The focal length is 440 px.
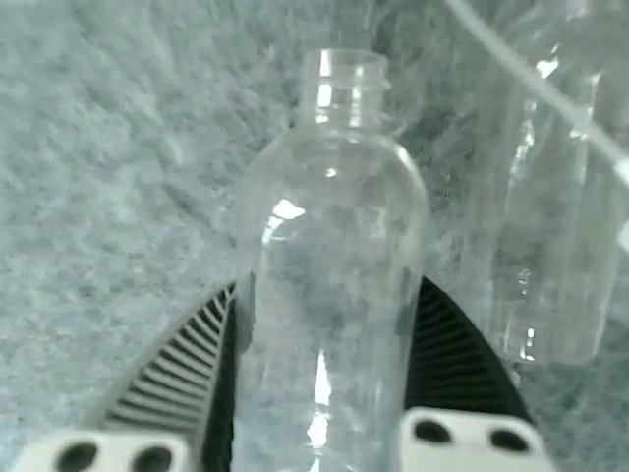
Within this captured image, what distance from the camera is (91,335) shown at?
0.169m

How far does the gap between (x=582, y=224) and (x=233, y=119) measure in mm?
119

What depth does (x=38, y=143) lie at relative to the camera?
0.151m

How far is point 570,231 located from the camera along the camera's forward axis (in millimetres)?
147

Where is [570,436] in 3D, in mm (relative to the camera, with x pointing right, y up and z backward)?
(97, -74, -167)

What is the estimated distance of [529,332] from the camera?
0.157 metres

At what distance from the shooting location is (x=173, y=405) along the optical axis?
0.090 meters

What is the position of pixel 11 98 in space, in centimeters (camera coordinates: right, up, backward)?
(-10.0, 4.7, -14.7)

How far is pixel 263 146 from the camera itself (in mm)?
145

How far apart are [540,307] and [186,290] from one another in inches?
4.91

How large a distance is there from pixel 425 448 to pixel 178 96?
0.403 feet

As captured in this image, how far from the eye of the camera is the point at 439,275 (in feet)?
0.502

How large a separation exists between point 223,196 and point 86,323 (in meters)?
0.073

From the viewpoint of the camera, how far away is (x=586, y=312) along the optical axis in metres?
0.154
